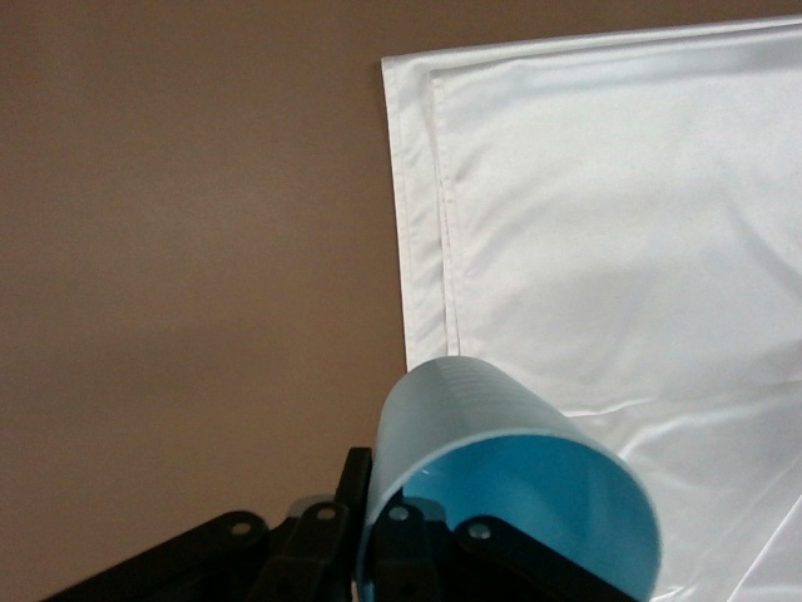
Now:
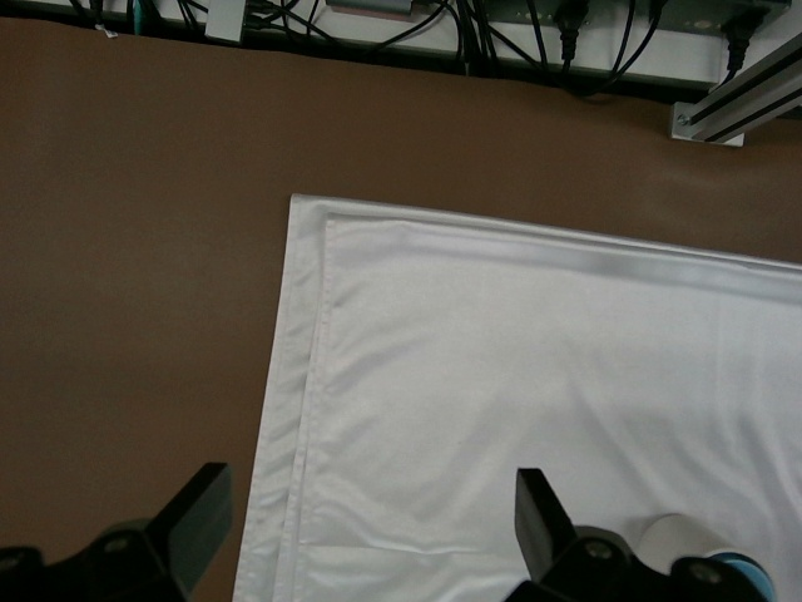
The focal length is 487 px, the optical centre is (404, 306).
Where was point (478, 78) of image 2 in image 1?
out of view
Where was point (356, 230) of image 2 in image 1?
[463, 85]
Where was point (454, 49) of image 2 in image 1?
out of view
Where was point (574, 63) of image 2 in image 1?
out of view
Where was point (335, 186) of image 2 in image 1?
[425, 37]
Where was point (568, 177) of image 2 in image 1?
out of view
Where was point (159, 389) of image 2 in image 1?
[289, 314]
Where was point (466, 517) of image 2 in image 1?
[635, 370]
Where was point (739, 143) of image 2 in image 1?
out of view
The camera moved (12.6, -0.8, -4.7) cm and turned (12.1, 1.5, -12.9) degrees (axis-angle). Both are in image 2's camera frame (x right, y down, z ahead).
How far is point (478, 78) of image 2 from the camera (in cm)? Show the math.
Same point in image 1: out of view, so can't triangulate
Estimated depth: about 53.8 cm
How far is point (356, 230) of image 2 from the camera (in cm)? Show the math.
Same point in image 1: (463, 85)
Lens distortion: small
Corrected for the turn = (463, 85) rotated by (-12.1, -1.5, 12.9) degrees = (480, 215)
Shift in x = 480 - 356 = 124 px
Pixels from centre = 480 - 404 = 76 px
Depth = (focal length * move right - pixels from centre * move ahead) / shift = (487 * 12.6 - 76 * (-4.7)) / 124 = (6136.2 - (-357.2)) / 124 = 6493.4 / 124 = 52.4 cm
